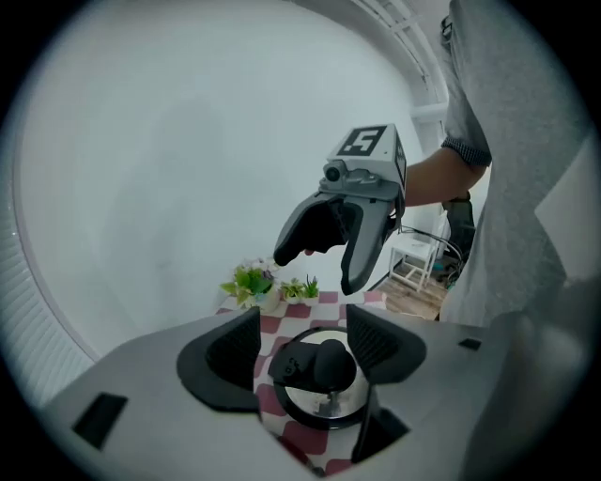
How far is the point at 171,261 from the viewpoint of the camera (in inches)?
16.88

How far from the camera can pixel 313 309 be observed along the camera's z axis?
0.438 metres

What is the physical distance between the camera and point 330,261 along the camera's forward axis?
87.5 centimetres

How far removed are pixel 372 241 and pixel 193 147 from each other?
606 millimetres

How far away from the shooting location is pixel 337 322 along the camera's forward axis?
1.235 feet

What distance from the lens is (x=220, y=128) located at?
40.2 cm

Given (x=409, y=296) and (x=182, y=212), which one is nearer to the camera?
(x=182, y=212)

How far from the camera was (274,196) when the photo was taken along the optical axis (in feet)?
1.956

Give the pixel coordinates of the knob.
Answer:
(324, 362)

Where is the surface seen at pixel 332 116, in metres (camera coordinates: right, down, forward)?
(0.172, -0.672, 0.627)

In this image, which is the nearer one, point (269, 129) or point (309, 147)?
point (269, 129)

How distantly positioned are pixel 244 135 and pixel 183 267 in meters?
0.570

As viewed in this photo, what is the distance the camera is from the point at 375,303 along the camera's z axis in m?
0.414

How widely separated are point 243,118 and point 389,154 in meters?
0.589

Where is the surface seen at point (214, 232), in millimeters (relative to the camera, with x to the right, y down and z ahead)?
(-340, -21, 503)

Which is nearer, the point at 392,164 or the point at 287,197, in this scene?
the point at 392,164

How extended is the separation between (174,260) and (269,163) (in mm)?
545

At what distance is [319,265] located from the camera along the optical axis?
0.832 meters
